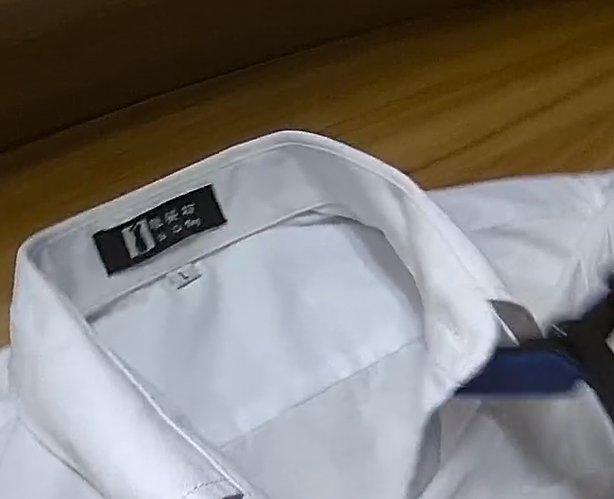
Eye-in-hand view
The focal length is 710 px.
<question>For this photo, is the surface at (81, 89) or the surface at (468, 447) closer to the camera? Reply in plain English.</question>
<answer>The surface at (468, 447) is closer to the camera.</answer>
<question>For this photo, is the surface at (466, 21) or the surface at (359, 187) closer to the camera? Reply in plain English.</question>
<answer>The surface at (359, 187) is closer to the camera.</answer>
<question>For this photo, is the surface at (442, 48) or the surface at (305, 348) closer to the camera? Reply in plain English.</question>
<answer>The surface at (305, 348) is closer to the camera.</answer>
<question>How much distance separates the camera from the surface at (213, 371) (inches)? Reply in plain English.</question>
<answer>It's roughly 10.1 in from the lens.</answer>
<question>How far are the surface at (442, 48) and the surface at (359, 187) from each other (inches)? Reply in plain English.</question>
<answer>About 7.1 in.</answer>
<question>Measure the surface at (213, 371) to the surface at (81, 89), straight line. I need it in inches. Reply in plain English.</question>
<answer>Approximately 5.9 in.</answer>
